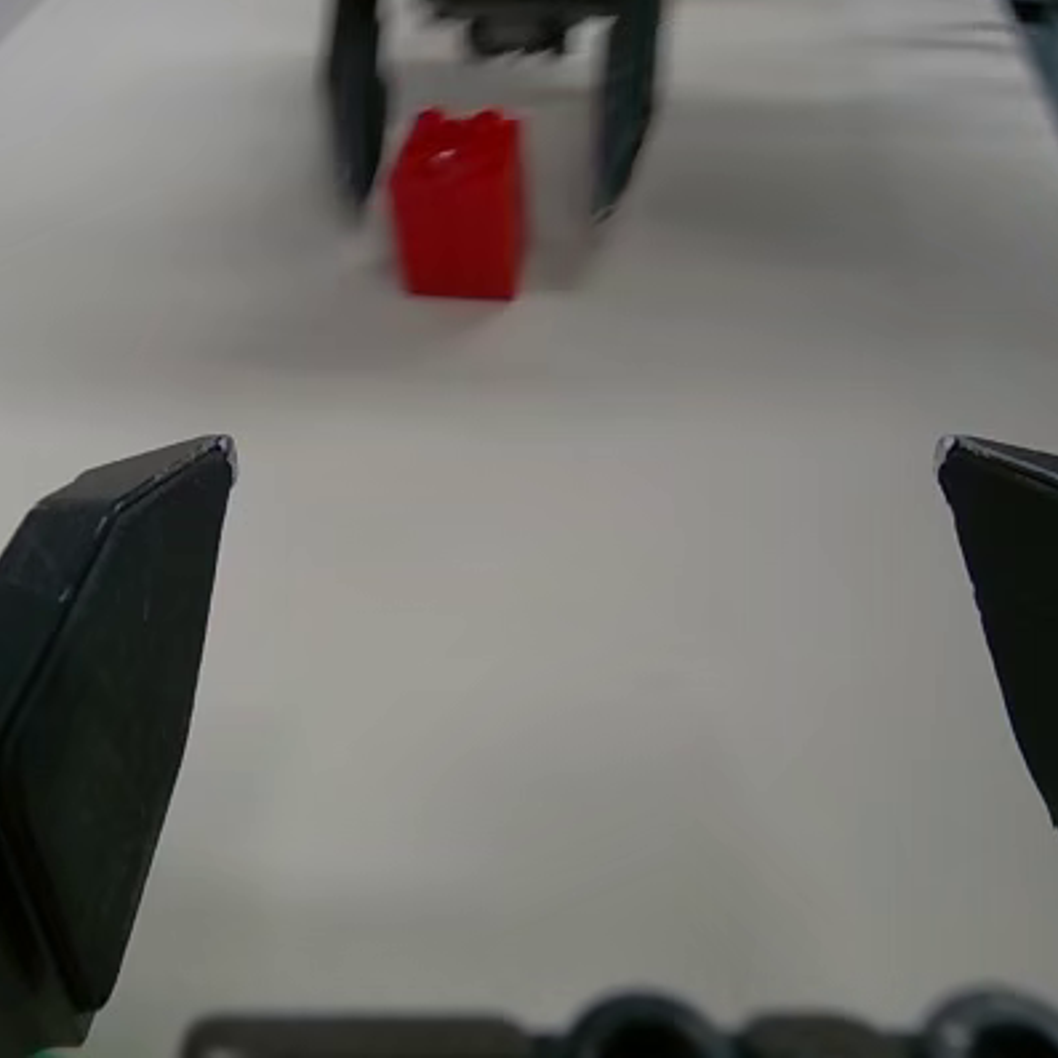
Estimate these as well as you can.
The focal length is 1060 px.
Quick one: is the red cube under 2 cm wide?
nope
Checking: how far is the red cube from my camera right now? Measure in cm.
26.3 cm
